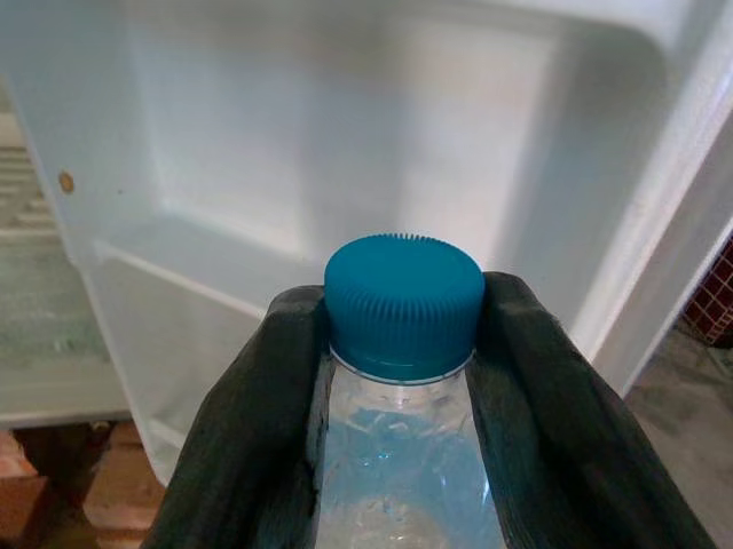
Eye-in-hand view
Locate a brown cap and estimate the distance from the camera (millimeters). Brown cap not found
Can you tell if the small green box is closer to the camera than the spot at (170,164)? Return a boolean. No small green box visible
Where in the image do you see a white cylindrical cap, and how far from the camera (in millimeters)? Not in this picture
Is there a blue cap in this image? Return a boolean. True
